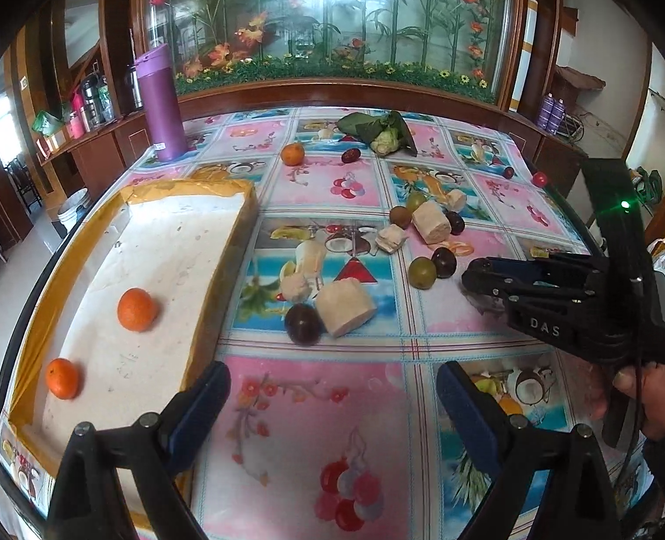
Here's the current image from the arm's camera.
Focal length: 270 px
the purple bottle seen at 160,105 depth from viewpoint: 31.9 cm
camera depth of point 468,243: 25.4 cm
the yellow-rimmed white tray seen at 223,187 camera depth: 25.2 cm
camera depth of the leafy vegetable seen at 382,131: 35.9 cm
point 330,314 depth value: 16.6 cm
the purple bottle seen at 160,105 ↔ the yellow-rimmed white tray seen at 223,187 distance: 27.1 cm
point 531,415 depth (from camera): 13.7 cm
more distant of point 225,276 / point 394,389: Point 225,276
